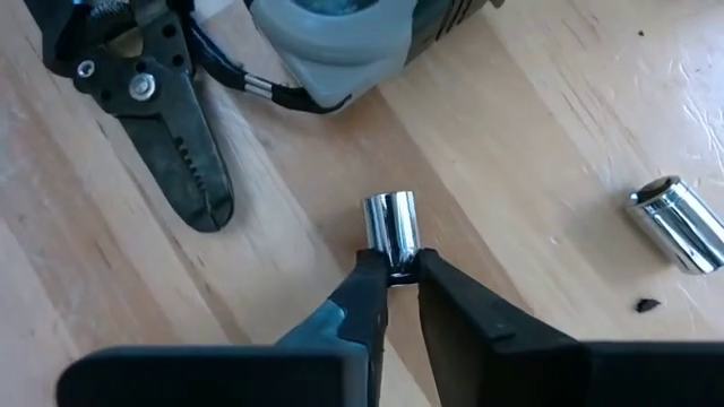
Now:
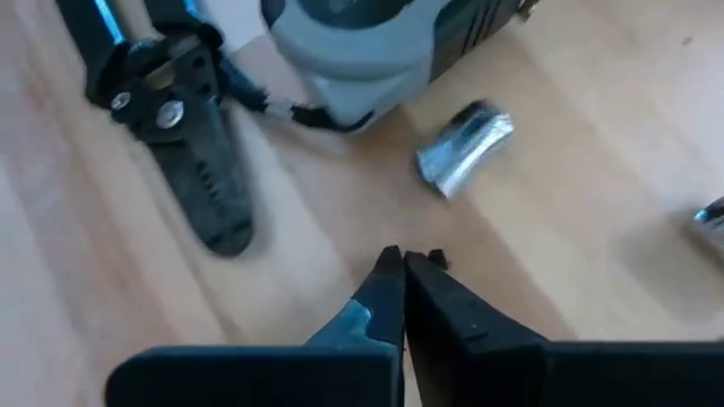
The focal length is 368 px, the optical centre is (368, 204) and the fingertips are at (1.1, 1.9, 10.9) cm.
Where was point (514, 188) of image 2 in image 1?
[477, 166]
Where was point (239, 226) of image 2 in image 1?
[220, 202]
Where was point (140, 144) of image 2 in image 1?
[110, 116]
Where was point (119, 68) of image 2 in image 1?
[80, 33]
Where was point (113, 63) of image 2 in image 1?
[73, 27]
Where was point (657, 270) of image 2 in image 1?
[596, 243]
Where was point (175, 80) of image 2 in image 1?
[144, 49]
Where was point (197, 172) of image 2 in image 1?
[175, 147]
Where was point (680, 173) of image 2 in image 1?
[621, 159]
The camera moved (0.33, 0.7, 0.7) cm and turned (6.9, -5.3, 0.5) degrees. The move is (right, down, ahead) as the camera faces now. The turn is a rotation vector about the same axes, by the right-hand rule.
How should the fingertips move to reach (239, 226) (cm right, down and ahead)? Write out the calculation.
Match in image 1: (220, 202)
Lens distortion: small
With the camera's turn undone = (220, 202) rotated by (-6.9, 5.3, -0.5) degrees = (258, 247)
Parallax in y = 247 − 226 = 21 px
Pixels from centre = 247 − 204 = 43 px
Depth = (focal length × move down − pixels from centre × move ahead) ÷ parallax = (368 × 0.7 − 43 × 0.7) ÷ 21 = (257.6 − 30.1) ÷ 21 = 227.5 ÷ 21 = 10.8 cm
Right of the camera = (x − centre x) × depth ÷ focal length = (239 − 368) × 10.8 ÷ 368 = -3.8 cm
Down from the camera = (y − centre y) × depth ÷ focal length = (226 − 204) × 10.8 ÷ 368 = 0.6 cm
Offset = (right, down, depth) − fingertips = (-3.8, 0.6, 10.8) − (1.1, 1.9, 10.9) = (-4.9, -1.3, -0.1) cm
Would the fingertips close on that exact spot? maybe
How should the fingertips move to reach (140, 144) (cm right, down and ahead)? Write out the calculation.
Match in image 1: (110, 116)
Lens distortion: small
With the camera's turn undone = (110, 116) rotated by (-6.9, 5.3, -0.5) degrees = (162, 167)
Parallax in y = 167 − 144 = 23 px
Pixels from centre = 167 − 204 = -37 px
Depth = (focal length × move down − pixels from centre × move ahead) ÷ parallax = (368 × 0.7 − (-37) × 0.7) ÷ 23 = (257.6 − (-25.9)) ÷ 23 = 283.5 ÷ 23 = 12.3 cm
Right of the camera = (x − centre x) × depth ÷ focal length = (140 − 368) × 12.3 ÷ 368 = -7.6 cm
Down from the camera = (y − centre y) × depth ÷ focal length = (144 − 204) × 12.3 ÷ 368 = -2.0 cm
Offset = (right, down, depth) − fingertips = (-7.6, -2.0, 12.3) − (1.1, 1.9, 10.9) = (-8.7, -3.9, 1.4) cm
Would the fingertips close on that exact spot? no
